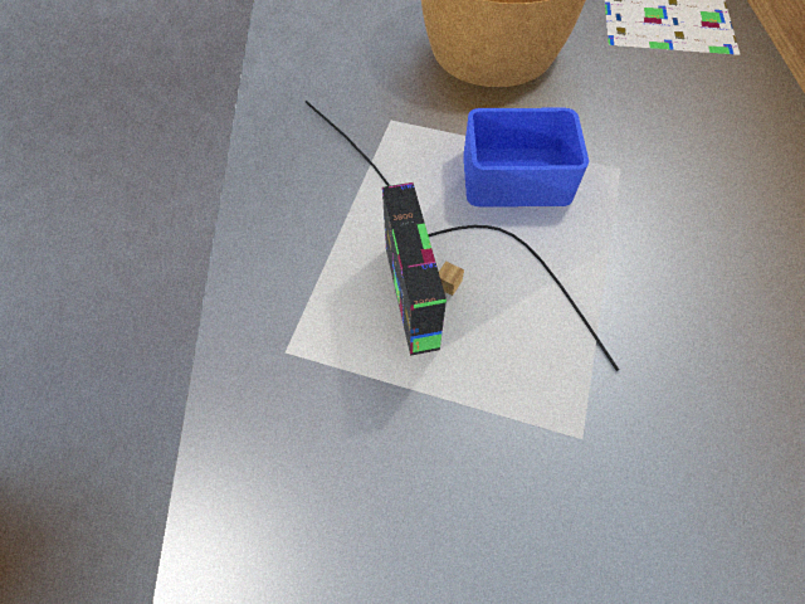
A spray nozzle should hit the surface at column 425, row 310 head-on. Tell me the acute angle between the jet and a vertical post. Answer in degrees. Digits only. 89
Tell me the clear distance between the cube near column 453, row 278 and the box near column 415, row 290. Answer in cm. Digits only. 1.4
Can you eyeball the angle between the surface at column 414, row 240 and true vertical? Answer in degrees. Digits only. 90
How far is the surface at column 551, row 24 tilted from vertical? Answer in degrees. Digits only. 4
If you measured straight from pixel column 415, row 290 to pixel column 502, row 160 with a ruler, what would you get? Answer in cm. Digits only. 32.8
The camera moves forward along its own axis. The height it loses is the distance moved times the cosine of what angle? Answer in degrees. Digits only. 29
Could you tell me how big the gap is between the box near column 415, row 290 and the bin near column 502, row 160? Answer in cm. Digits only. 10.3
